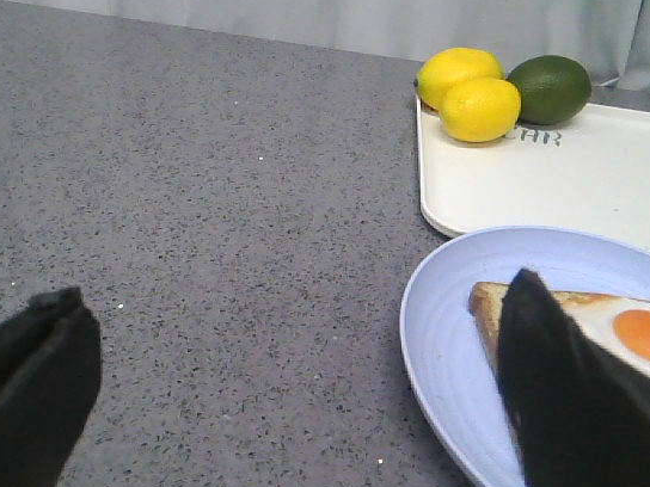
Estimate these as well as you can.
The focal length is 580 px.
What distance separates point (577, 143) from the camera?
56.6 centimetres
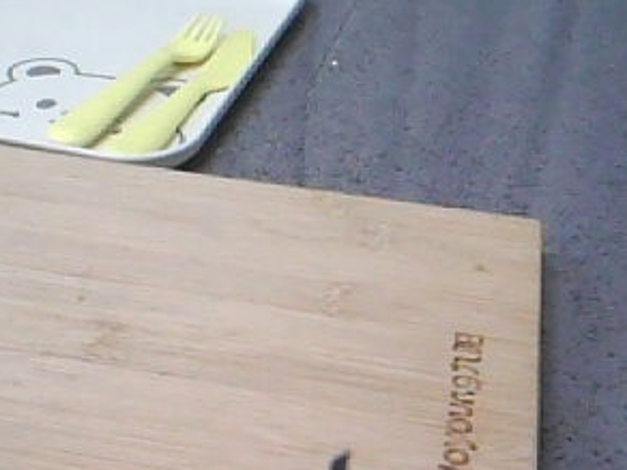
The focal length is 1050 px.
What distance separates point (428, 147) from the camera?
51.8 centimetres
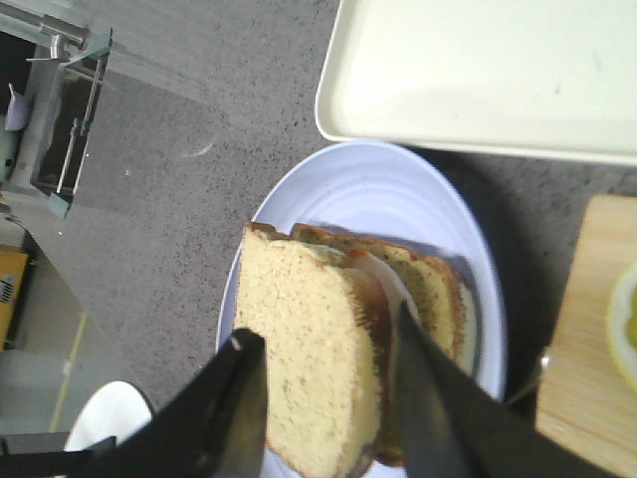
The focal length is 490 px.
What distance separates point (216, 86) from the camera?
50.0 centimetres
